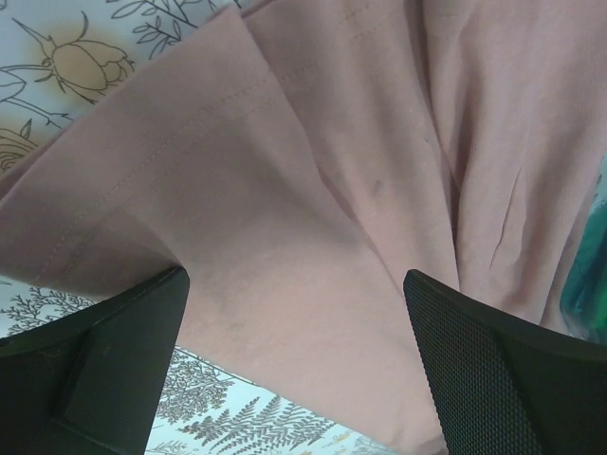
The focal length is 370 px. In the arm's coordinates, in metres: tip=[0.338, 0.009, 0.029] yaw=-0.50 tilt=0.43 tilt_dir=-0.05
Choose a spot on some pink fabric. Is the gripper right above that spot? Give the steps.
Pink fabric: pixel (332, 147)
Going straight down, the gripper lands at: (277, 247)
Offset right in the picture: about 0.020 m
Offset up in the picture: about 0.046 m
Picture right, in the arm's axes = (cos(yaw), sin(yaw)) = (cos(-0.50), sin(-0.50)) = (0.878, -0.479)
Picture up, in the arm's axes = (-sin(yaw), cos(yaw)) = (0.479, 0.878)
Move = offset right * picture right + offset up * picture up = 0.020 * (0.878, -0.479) + 0.046 * (0.479, 0.878) = (0.040, 0.031) m
New position = tip + move = (0.338, 0.009) + (0.040, 0.031) = (0.378, 0.040) m
Distance to move = sqrt(0.040^2 + 0.031^2) = 0.051 m
Lined up (within 0.02 m)? 0.051 >= 0.02, so no
